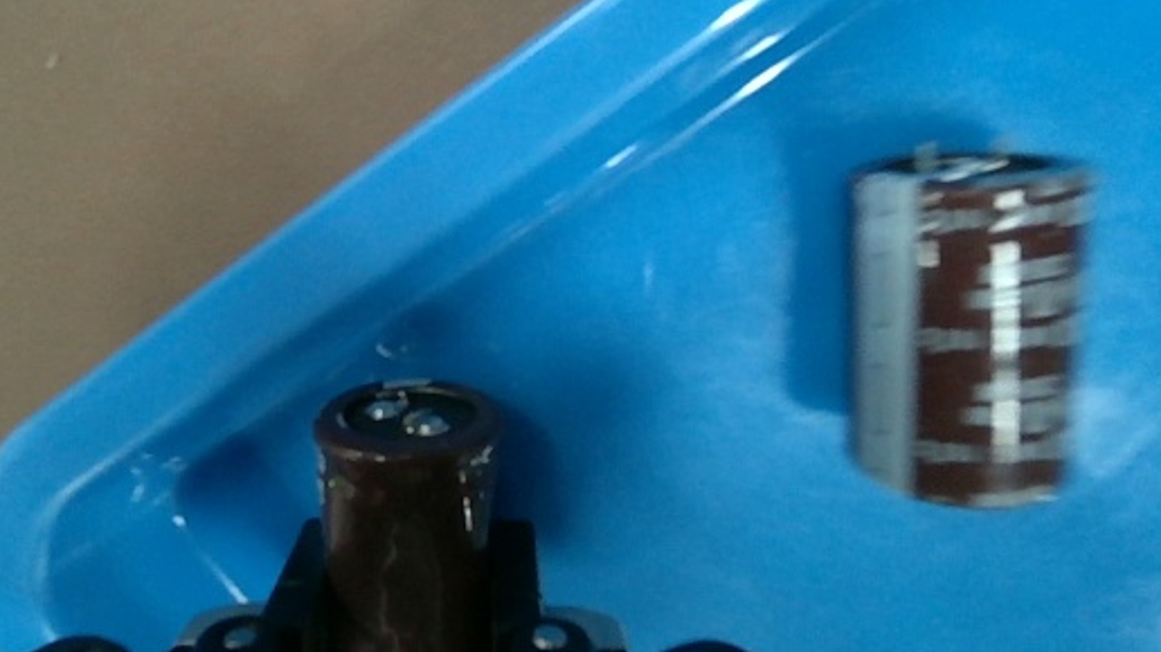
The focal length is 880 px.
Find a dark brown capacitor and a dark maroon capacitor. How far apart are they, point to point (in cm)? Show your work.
Dark brown capacitor: pixel (966, 239), depth ~ 11.3 cm
Dark maroon capacitor: pixel (406, 448), depth ~ 12.9 cm
Offset in the image plane ~ 8.0 cm
Depth offset = 12.9 - 11.3 = 1.6 cm
Distance = sqrt(offset in the image plane**2 + depth offset**2) = sqrt(8.0**2 + 1.6**2) = 8.2 cm
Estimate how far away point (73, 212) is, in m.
0.16
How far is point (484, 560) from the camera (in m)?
0.14
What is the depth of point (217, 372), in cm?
12.8
